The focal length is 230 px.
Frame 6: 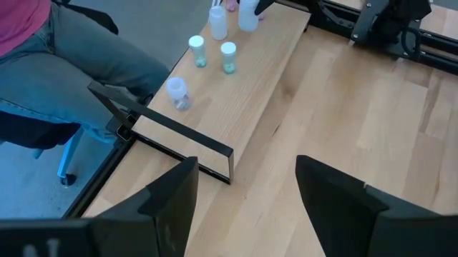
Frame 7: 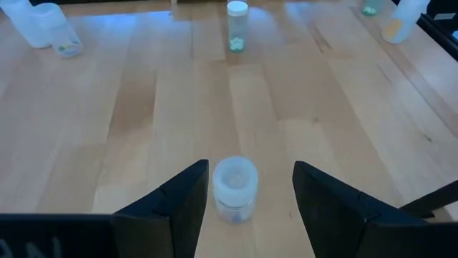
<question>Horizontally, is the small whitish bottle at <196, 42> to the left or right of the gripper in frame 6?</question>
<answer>left</answer>
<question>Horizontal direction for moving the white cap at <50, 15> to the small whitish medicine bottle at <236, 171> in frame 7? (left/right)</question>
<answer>right</answer>
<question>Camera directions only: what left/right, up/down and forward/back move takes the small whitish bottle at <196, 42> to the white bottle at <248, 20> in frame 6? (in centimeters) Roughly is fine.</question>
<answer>9 centimetres to the right, 3 centimetres up, 3 centimetres back</answer>
